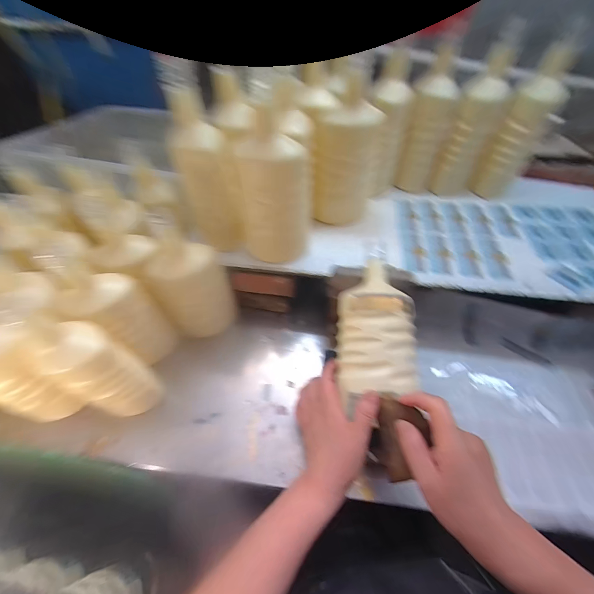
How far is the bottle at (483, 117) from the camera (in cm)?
49.3
